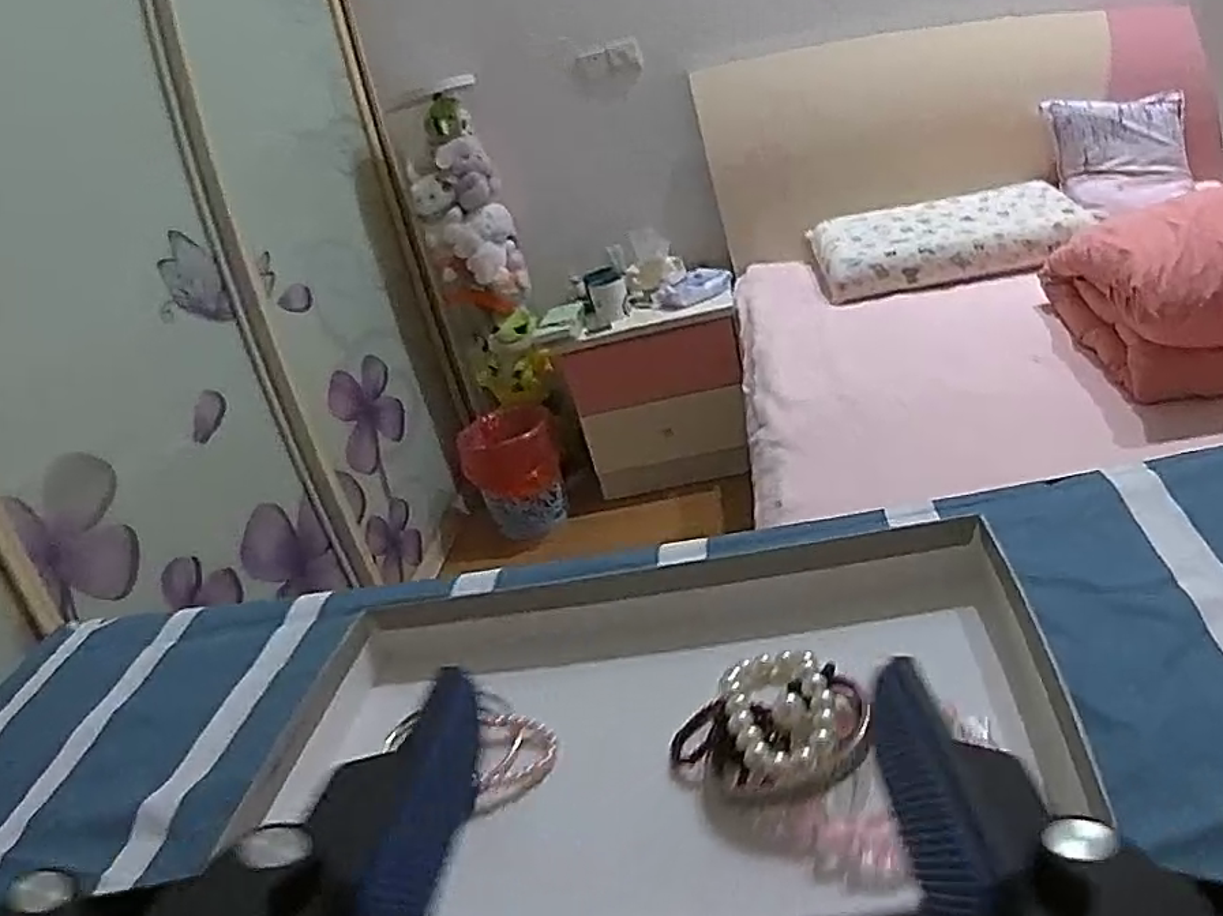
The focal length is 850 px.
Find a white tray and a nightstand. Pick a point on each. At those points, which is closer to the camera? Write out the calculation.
White tray: pixel (614, 858), depth ≈ 28.2 cm
Nightstand: pixel (652, 385), depth ≈ 205.2 cm
Compare the depths: 28.2 < 205.2
Closer to the camera: white tray
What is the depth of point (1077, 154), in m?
1.882
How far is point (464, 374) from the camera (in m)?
2.434
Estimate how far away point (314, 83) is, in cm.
181.8
